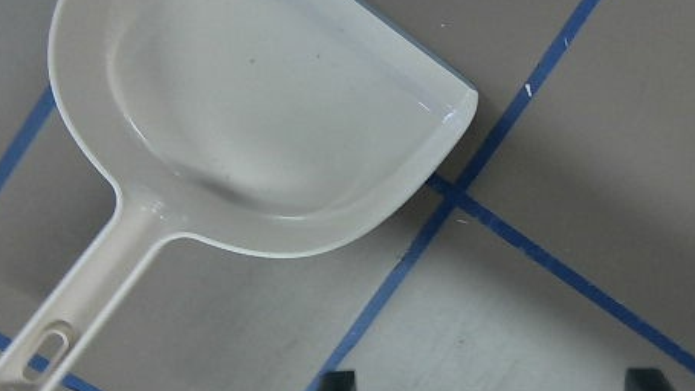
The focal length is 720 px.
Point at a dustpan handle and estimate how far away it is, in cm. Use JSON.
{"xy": [29, 368], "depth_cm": 40.5}
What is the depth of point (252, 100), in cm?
43.3
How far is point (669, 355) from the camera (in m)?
0.497
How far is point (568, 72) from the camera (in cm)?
45.7
